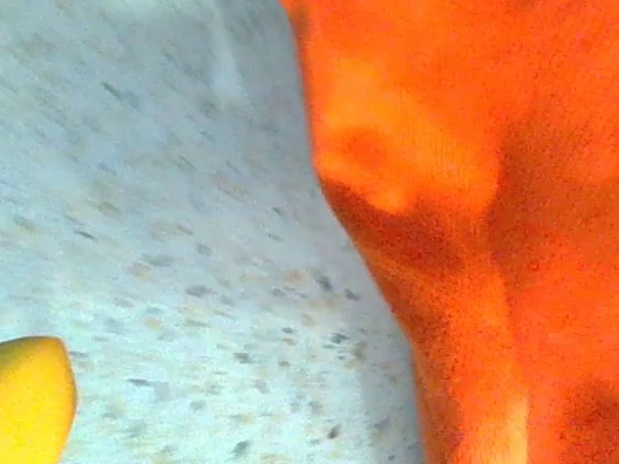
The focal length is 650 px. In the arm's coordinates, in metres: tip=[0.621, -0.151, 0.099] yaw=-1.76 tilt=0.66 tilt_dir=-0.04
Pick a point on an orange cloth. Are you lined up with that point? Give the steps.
Orange cloth: at (589, 0)
Going straight down, the gripper lands at: (392, 346)
Error right in the image ≈ 0.039 m
Error up in the image ≈ 0.067 m
Image right, in the arm's axes = (cos(yaw), sin(yaw)) = (cos(-1.76), sin(-1.76)) = (-0.188, -0.982)
Image up, in the arm's axes = (-sin(yaw), cos(yaw)) = (0.982, -0.188)
Move = error right × image right + error up × image up = 0.039 × (-0.188, -0.982) + 0.067 × (0.982, -0.188) = (0.058, -0.051) m
Goal = tip + move = (0.621, -0.151) + (0.058, -0.051) = (0.679, -0.202) m
Distance to move = √(0.058² + (-0.051)²) = 0.077 m
Lined up (within 0.02 m)? 0.077 ≥ 0.02, so no
